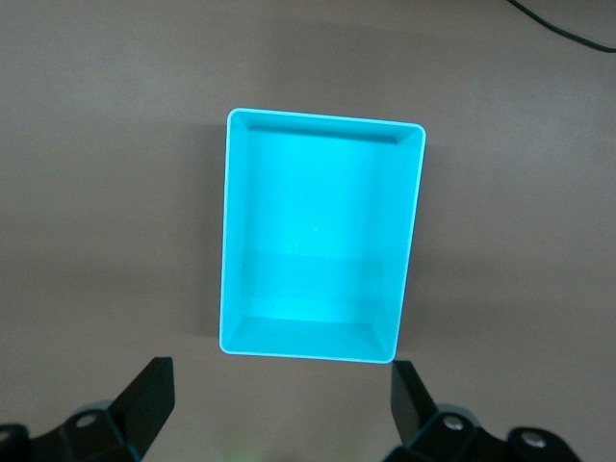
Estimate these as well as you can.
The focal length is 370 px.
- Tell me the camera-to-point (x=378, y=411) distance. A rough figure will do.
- The depth is 636 mm.
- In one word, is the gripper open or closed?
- Open
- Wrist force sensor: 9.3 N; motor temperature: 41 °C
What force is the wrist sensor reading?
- The wrist force sensor reads 9.3 N.
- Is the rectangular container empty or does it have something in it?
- It is empty.
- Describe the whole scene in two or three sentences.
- A bright blue rectangular container sits on a plain grey surface, seen from above. Two black gripper fingers reach in from the bottom corners. A thin black cable curves across the top right corner.
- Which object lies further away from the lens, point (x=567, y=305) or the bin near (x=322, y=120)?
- Point (x=567, y=305), I'd say.
